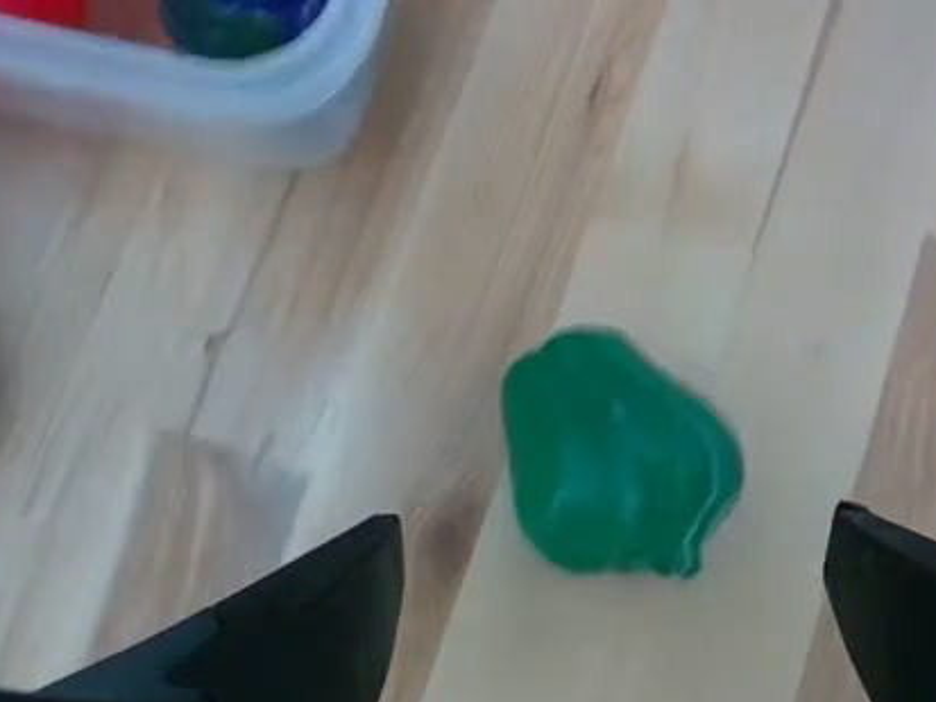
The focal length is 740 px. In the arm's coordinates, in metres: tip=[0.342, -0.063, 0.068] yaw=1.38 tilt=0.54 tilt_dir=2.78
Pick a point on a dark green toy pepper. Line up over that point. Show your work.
Dark green toy pepper: at (622, 449)
Where the gripper would land: (573, 546)
Offset right in the image ≈ 0.010 m
Offset up in the image ≈ 0.019 m
Image right, in the arm's axes = (cos(yaw), sin(yaw)) = (cos(1.38), sin(1.38)) = (0.190, 0.982)
Image up, in the arm's axes = (-sin(yaw), cos(yaw)) = (-0.982, 0.190)
Move = offset right × image right + offset up × image up = 0.010 × (0.190, 0.982) + 0.019 × (-0.982, 0.190) = (-0.017, 0.013) m
Target = tip + move = (0.342, -0.063) + (-0.017, 0.013) = (0.325, -0.050) m
Distance to move = √((-0.017)² + 0.013²) = 0.021 m
Lined up before moving (within 0.02 m)? 0.021 ≥ 0.02, so no
